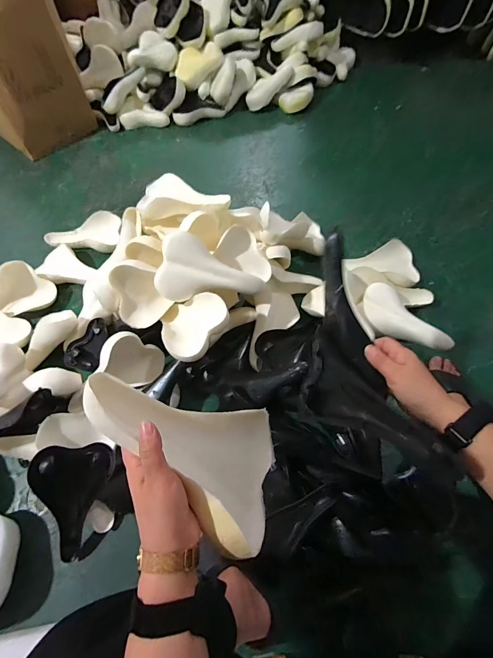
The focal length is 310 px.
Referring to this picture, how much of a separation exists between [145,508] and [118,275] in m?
0.562

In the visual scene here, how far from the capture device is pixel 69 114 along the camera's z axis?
135.2cm

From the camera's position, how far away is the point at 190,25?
4.757ft

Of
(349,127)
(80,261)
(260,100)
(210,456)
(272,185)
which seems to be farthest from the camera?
(260,100)

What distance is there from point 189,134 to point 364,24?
1.102 m

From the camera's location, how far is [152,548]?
0.285 meters

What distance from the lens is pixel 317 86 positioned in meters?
1.609

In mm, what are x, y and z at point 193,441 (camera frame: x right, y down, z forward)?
(-62, 131, 360)

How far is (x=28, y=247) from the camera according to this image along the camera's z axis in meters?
1.130

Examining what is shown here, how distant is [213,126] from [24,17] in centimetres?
76.1

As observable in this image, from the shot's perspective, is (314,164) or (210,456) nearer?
(210,456)

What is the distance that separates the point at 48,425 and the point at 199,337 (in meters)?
0.351

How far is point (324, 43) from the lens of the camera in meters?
1.658

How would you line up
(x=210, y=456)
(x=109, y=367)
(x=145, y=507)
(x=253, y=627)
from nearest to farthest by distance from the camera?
(x=145, y=507), (x=210, y=456), (x=253, y=627), (x=109, y=367)

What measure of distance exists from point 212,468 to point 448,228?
48.00 inches

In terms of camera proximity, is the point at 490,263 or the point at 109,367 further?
the point at 490,263

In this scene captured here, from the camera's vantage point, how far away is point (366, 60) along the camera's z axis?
5.600 feet

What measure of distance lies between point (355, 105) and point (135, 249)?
4.660ft

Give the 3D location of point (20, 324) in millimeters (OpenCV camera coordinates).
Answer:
(-663, -12, 909)

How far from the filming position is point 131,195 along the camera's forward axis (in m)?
1.269

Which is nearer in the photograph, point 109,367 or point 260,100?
point 109,367

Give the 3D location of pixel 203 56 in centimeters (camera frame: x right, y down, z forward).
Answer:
(-21.0, -132.2, 150.8)

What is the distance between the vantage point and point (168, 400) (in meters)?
0.729
